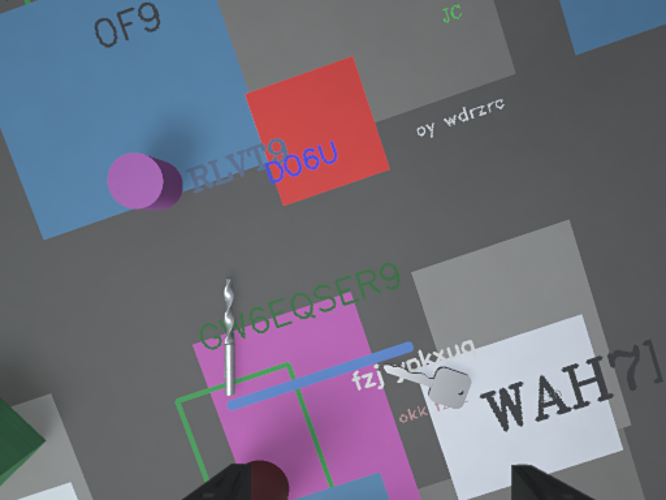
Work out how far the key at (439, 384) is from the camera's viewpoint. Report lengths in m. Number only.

0.282

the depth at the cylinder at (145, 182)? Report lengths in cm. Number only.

24.5

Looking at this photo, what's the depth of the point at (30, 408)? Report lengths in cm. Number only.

28.9

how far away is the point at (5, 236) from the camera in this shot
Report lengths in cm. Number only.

28.0

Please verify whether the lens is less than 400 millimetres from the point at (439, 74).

yes

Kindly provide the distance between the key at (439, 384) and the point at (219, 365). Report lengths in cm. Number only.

14.2

